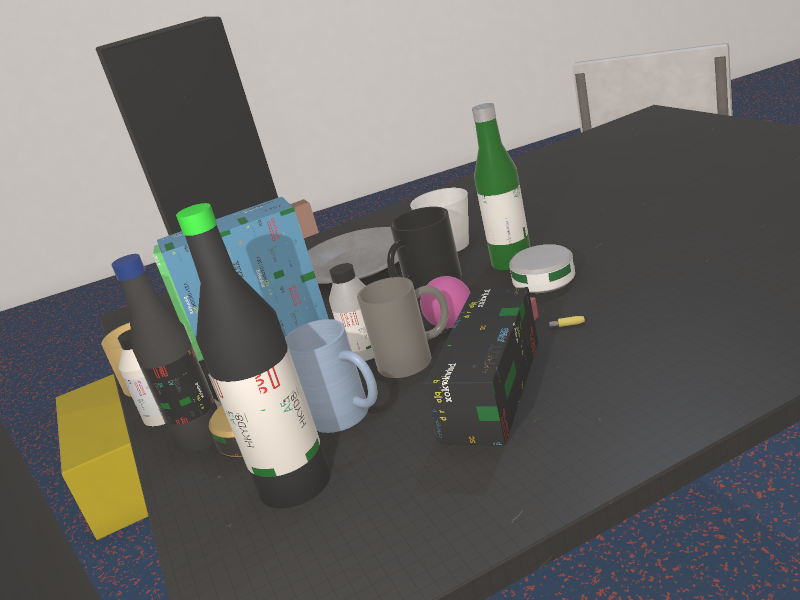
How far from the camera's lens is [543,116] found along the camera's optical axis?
4.514m

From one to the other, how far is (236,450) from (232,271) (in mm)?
250

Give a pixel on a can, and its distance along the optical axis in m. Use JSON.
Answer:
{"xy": [542, 268], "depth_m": 1.020}

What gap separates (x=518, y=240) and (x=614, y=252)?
13.4 centimetres

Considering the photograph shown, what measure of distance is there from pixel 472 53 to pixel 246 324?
3.868 metres

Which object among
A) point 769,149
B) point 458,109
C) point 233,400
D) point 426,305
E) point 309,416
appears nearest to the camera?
point 233,400

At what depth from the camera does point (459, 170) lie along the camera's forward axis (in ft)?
14.486

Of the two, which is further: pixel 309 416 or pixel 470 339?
pixel 470 339

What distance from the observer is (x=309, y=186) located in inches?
169.33

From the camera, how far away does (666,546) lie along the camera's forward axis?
5.616 feet

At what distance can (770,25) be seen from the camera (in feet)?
15.369

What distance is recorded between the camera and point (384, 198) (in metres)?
4.285

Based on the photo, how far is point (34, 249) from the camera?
4.039 metres

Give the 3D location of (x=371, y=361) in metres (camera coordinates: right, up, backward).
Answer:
(-0.036, -0.077, -0.981)

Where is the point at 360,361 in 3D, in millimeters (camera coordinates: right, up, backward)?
(-41, -64, -816)

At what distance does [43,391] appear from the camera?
3133 mm

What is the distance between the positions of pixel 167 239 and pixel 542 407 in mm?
486

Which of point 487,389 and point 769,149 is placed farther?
point 769,149
